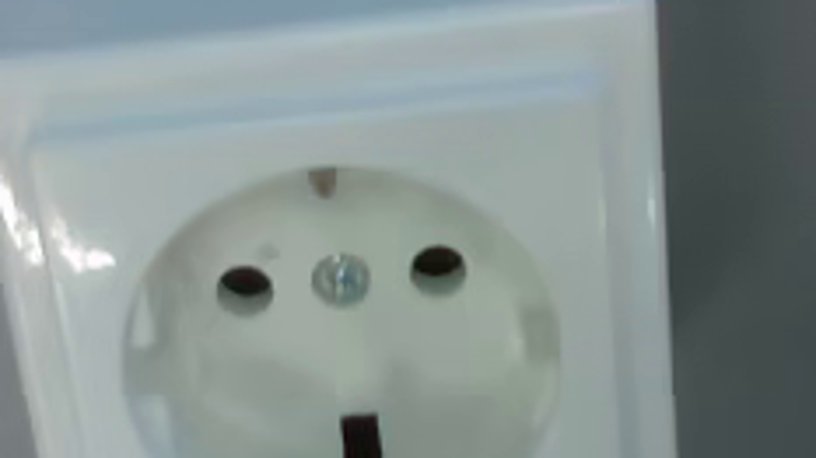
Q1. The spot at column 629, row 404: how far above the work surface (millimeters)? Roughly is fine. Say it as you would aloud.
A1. forty-five millimetres

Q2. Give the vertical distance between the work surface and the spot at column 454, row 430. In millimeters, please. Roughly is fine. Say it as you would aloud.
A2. thirty-nine millimetres

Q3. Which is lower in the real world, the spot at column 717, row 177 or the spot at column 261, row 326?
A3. the spot at column 717, row 177

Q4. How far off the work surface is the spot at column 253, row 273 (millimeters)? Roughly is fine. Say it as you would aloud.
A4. thirty millimetres

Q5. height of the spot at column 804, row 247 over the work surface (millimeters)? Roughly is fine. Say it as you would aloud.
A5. zero millimetres

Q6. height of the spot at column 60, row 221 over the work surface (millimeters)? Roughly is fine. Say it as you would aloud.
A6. forty-nine millimetres

